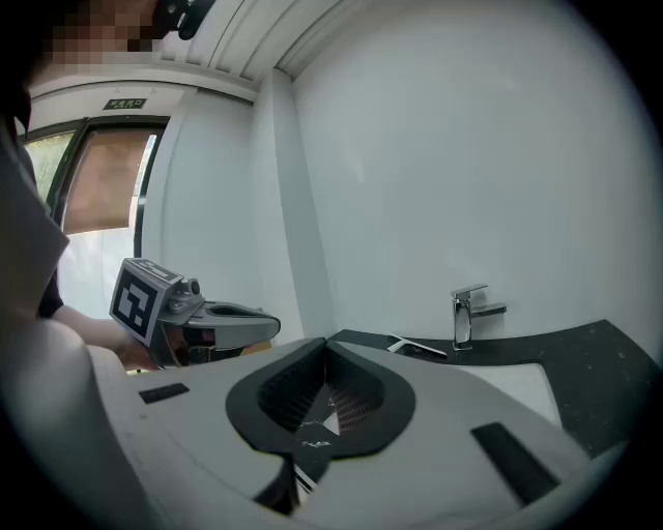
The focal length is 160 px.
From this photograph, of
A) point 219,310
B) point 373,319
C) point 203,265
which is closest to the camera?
point 219,310

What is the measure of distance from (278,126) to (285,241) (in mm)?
676

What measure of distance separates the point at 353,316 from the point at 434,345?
1.125 ft

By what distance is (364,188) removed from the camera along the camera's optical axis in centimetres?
57.6

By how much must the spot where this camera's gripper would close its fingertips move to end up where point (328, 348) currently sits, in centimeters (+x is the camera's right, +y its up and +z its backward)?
(0.5, -0.3, 1.1)

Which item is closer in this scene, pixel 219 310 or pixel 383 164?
pixel 219 310

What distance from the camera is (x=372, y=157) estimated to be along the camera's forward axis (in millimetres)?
534

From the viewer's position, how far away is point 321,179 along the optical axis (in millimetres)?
718

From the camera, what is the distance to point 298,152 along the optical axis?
0.738m

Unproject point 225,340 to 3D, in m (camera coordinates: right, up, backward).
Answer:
(-0.112, -0.081, -0.136)

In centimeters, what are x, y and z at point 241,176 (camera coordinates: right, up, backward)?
(-57.2, 55.3, -83.9)

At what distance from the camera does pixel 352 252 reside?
0.639 meters

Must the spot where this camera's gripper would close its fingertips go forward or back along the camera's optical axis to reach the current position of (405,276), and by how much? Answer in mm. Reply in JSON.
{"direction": "forward", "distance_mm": 396}

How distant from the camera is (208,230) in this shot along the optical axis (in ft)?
2.296

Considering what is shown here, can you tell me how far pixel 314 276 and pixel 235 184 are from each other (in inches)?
29.80

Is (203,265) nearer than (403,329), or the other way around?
(403,329)

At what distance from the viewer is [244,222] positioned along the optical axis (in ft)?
2.710

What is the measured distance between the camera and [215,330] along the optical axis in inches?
5.22

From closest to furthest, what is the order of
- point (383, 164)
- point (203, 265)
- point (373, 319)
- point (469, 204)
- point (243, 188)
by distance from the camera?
point (469, 204) → point (383, 164) → point (373, 319) → point (203, 265) → point (243, 188)

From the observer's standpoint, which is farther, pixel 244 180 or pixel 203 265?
pixel 244 180

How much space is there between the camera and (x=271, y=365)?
0.066m

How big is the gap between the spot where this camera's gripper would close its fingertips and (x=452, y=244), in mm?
476

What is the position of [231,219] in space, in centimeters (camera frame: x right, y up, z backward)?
(-56.8, 24.6, -77.9)

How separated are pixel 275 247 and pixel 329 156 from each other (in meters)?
0.511

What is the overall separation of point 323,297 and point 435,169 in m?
0.653

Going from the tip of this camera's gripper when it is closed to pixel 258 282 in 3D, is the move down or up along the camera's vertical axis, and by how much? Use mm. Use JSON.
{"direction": "down", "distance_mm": 51}

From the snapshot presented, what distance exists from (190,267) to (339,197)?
0.805m
